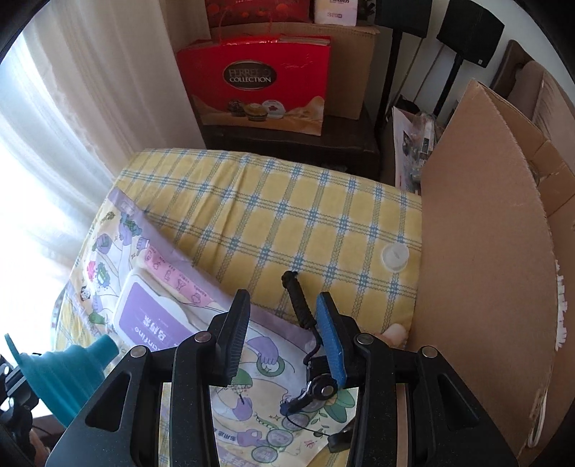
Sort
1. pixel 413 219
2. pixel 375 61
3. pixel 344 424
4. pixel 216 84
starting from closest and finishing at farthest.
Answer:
pixel 344 424
pixel 413 219
pixel 216 84
pixel 375 61

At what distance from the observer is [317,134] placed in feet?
1.599

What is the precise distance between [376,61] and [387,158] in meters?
0.436

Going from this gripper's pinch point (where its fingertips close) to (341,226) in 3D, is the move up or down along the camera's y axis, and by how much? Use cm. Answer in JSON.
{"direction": "up", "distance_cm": 4.8}

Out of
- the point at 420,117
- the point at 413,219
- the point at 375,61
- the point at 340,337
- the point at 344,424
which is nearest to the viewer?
the point at 340,337

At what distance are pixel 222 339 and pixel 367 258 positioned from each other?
148 mm

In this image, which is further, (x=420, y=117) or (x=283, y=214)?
(x=420, y=117)

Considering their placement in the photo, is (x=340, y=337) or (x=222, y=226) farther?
(x=222, y=226)

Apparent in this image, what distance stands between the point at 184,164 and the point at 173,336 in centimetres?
19.2

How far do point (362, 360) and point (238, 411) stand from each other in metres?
0.123

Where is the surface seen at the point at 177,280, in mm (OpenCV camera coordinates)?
(-77, 31, 149)

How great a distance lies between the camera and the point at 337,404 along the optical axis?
0.409ft

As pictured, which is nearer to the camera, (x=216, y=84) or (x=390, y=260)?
(x=390, y=260)

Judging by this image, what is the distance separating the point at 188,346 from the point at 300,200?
6.63 inches

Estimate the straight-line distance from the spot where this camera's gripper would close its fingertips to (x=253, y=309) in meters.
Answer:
0.030

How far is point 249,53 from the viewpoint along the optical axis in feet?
1.037

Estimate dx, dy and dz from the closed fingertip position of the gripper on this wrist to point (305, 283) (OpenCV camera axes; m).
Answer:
(0.018, 0.001, 0.051)

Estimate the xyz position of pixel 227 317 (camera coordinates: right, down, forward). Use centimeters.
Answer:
(-2.4, 3.5, 9.1)

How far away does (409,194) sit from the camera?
21.0 cm

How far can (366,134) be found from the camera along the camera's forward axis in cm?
49.5

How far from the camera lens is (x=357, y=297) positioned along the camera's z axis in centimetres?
17.2

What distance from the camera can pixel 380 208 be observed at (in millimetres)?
204

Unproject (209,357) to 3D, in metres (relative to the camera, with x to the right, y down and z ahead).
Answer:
(-0.026, 0.042, 0.068)

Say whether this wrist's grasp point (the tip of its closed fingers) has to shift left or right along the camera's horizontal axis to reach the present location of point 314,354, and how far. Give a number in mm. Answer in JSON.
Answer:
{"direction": "right", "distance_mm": 20}

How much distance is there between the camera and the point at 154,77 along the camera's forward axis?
0.262m

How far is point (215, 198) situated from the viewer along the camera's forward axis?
21.4 cm

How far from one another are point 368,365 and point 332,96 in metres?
0.574
